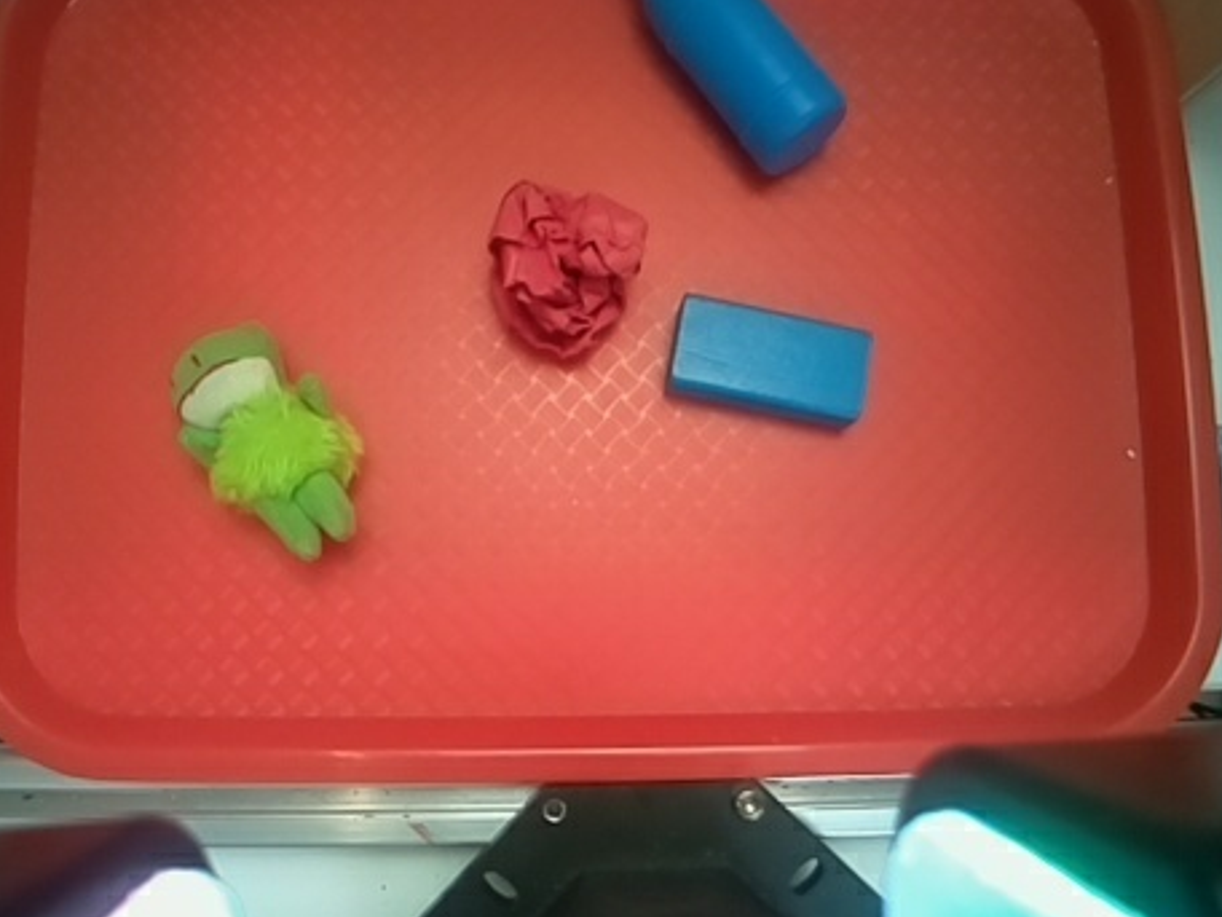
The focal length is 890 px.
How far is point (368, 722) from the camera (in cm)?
28.8
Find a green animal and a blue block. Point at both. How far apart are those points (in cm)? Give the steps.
Green animal: at (263, 433), depth ~ 25.4 cm
Blue block: at (770, 357), depth ~ 28.5 cm
Offset across the image ~ 15.6 cm
Depth offset = 28.5 - 25.4 = 3.1 cm
Distance = sqrt(offset across the image**2 + depth offset**2) = sqrt(15.6**2 + 3.1**2) = 15.9 cm
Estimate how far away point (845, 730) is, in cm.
28.5
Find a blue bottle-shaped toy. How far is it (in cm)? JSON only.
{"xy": [724, 41], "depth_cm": 27.6}
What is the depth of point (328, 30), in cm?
30.2
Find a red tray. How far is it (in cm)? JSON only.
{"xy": [569, 658], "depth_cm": 29.3}
